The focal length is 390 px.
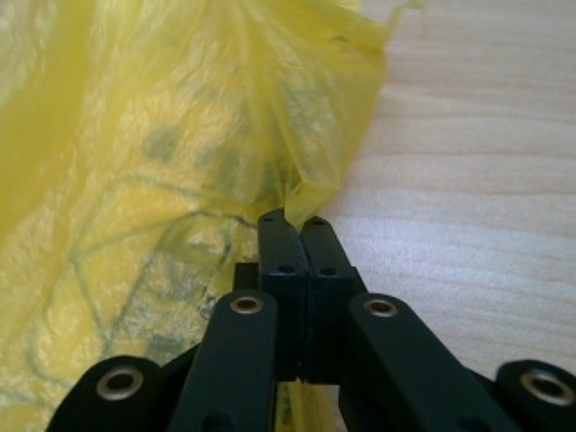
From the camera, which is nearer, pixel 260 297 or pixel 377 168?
pixel 260 297

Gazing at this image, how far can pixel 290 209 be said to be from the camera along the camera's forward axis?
0.343ft

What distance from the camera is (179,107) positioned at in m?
0.13

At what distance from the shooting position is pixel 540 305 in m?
0.11

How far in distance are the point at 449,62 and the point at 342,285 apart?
11.9cm

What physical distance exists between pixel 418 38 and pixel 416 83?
0.03 metres

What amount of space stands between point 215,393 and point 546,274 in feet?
0.35

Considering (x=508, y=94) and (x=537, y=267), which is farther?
(x=508, y=94)

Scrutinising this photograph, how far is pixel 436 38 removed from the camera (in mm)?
162

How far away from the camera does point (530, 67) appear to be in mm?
155

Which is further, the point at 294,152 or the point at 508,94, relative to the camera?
the point at 508,94

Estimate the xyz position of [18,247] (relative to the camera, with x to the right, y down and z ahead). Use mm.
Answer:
(-74, 9, 101)

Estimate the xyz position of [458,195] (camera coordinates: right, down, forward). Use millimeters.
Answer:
(54, -7, 130)

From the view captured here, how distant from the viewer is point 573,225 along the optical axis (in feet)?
0.41

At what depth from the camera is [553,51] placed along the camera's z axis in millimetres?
159

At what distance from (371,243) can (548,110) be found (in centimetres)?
8.5

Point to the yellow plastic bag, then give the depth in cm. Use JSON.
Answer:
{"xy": [146, 180], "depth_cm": 11.0}

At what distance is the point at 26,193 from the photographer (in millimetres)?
111
